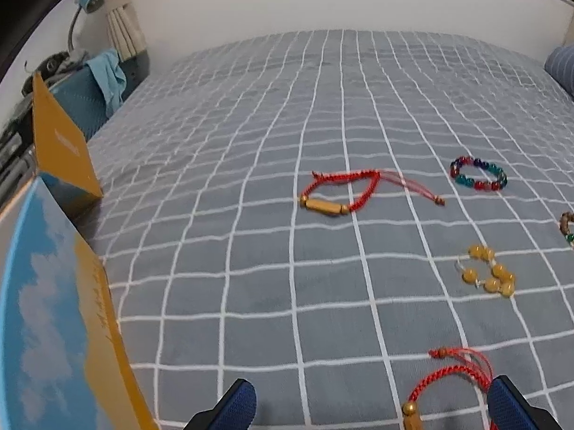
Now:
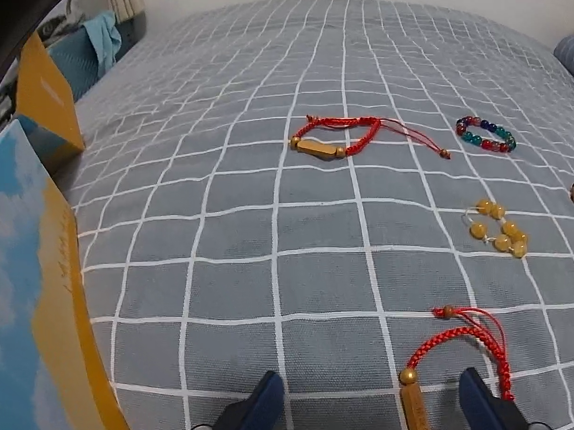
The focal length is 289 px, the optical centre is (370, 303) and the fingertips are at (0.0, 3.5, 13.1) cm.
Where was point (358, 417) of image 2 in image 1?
out of view
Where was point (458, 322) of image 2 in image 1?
[452, 361]
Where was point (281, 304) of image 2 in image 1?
[302, 353]
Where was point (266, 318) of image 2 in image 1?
[290, 365]
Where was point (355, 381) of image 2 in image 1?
[366, 414]
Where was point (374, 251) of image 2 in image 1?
[378, 304]
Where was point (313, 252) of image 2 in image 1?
[326, 307]
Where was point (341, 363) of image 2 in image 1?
[354, 399]
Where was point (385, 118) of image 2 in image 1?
[384, 170]
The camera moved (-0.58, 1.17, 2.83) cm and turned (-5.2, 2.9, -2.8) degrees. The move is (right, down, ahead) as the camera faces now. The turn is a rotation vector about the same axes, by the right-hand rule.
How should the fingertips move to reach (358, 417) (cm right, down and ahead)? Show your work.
Match in image 1: out of view, so can't triangulate
Estimated depth: about 11.8 cm
Right of the camera: about -0.5 cm
Down from the camera: about 4.9 cm
From the fingertips = (right, down, depth) - fingertips = (-0.5, 4.9, 11.8) - (0.0, 3.5, 13.1) = (-0.5, 1.4, -1.3) cm
Between the fingers? maybe
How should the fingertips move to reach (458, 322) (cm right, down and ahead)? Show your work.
Match in image 1: (452, 361)
Lens distortion: small
Corrected for the turn = (452, 361) rotated by (5.2, -2.9, 2.8) degrees = (433, 337)
Parallax in x = 433 - 458 = -25 px
Pixels from centre = 433 - 370 = 63 px
Depth = (focal length * move right - pixels from centre * move ahead) / parallax = (289 * (-0.58) - 63 * 2.83) / (-25) = (-167.62 - 178.29) / (-25) = -345.91 / (-25) = 13.8 cm
Right of the camera: about 4.4 cm
Down from the camera: about 1.0 cm
From the fingertips = (right, down, depth) - fingertips = (4.4, 1.0, 13.8) - (0.0, 3.5, 13.1) = (4.4, -2.5, 0.7) cm
Between the fingers? no
